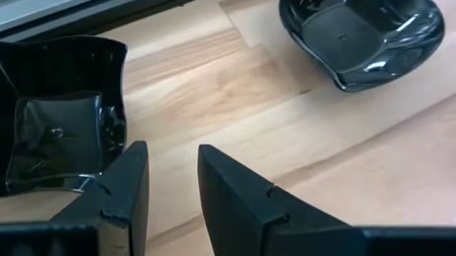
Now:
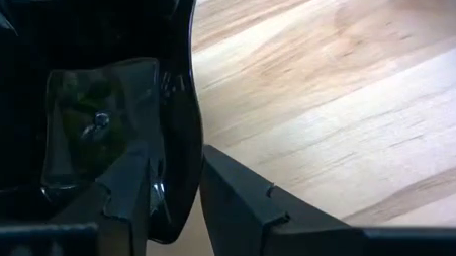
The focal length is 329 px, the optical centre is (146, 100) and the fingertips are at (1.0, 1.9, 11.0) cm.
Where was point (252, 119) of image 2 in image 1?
[160, 143]
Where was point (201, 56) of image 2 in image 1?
[127, 98]
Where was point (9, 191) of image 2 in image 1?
out of view
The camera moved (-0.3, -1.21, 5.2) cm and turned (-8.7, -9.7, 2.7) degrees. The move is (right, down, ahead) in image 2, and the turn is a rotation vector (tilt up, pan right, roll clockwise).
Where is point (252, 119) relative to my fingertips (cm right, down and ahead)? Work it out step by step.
Match in image 1: (160, 143)
Lens distortion: small
Corrected for the turn = (160, 143) rotated by (8.7, 9.7, -2.7) degrees = (217, 91)
Parallax in x = 217 - 252 = -35 px
Pixels from centre = 217 - 146 = 71 px
Depth = (focal length × move right - pixels from centre × move ahead) / parallax = (329 × (-0.3) - 71 × 5.2) / (-35) = (-98.7 - 369.2) / (-35) = -467.9 / (-35) = 13.4 cm
Right of the camera = (x - centre x) × depth / focal length = (252 - 146) × 13.4 / 329 = 4.3 cm
Down from the camera = (y - centre y) × depth / focal length = (119 - 100) × 13.4 / 329 = 0.8 cm
From the fingertips = (right, down, depth) - fingertips = (4.3, 0.8, 13.4) - (1.0, 1.9, 11.0) = (3.3, -1.1, 2.4) cm
Between the fingers? no
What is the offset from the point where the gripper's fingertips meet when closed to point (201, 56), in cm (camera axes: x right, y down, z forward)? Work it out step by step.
Match in image 1: (127, 98)
Lens distortion: small
Corrected for the turn = (127, 98) rotated by (8.7, 9.7, -2.7) degrees = (182, 47)
Parallax in x = 182 - 201 = -19 px
Pixels from centre = 182 - 146 = 36 px
Depth = (focal length × move right - pixels from centre × move ahead) / parallax = (329 × (-0.3) - 36 × 5.2) / (-19) = (-98.7 - 187.2) / (-19) = -285.9 / (-19) = 15.0 cm
Right of the camera = (x - centre x) × depth / focal length = (201 - 146) × 15.0 / 329 = 2.5 cm
Down from the camera = (y - centre y) × depth / focal length = (56 - 100) × 15.0 / 329 = -2.0 cm
From the fingertips = (right, down, depth) - fingertips = (2.5, -2.0, 15.0) - (1.0, 1.9, 11.0) = (1.5, -3.9, 4.0) cm
Between the fingers? no
